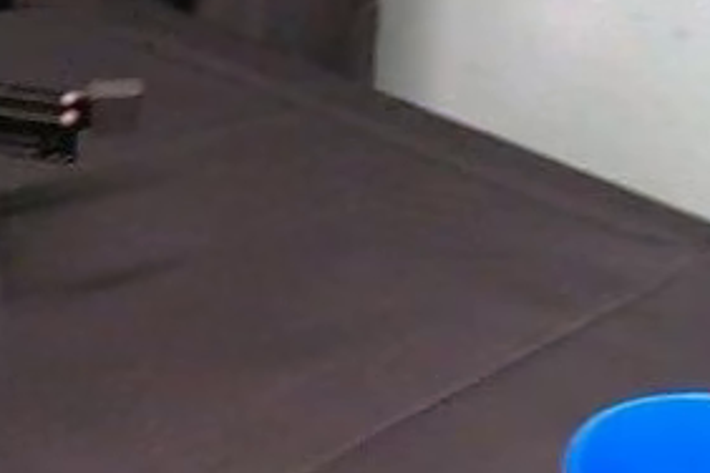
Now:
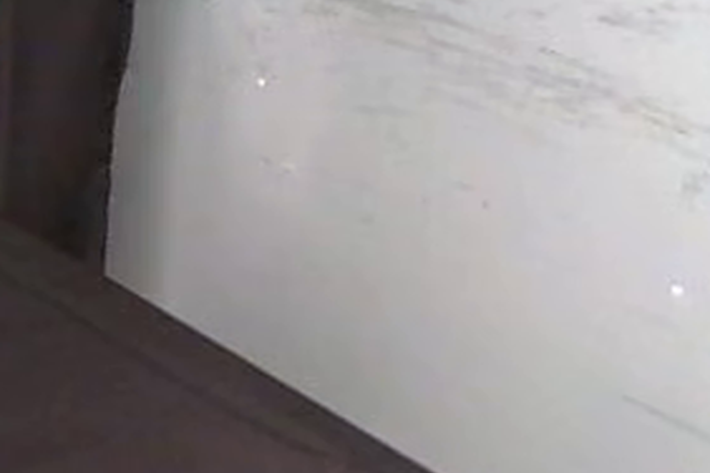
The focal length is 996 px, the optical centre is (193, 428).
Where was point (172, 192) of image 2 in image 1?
[439, 40]
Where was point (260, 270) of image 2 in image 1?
[543, 114]
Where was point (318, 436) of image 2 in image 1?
[655, 228]
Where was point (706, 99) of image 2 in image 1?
out of view
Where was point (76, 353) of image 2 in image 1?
[362, 160]
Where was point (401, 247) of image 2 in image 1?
out of view
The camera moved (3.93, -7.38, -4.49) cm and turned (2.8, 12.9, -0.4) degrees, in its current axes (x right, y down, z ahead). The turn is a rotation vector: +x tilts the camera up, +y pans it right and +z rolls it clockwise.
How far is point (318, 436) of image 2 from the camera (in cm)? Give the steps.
Match in image 1: (655, 228)
Lens distortion: small
Corrected for the turn = (655, 228) rotated by (-2.8, -12.9, 0.4) degrees = (403, 293)
Parallax in y = 293 − 436 = -143 px
Pixels from centre = 293 − 428 = -135 px
Depth = (focal length × move down − pixels from centre × move ahead) / parallax = (996 × (-7.38) − (-135) × (-4.49)) / (-143) = (-7350.48 − 606.15) / (-143) = -7956.63 / (-143) = 55.6 cm
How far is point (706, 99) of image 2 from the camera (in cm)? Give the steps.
Match in image 1: out of view, so can't triangulate
Estimated depth ≈ 60.8 cm
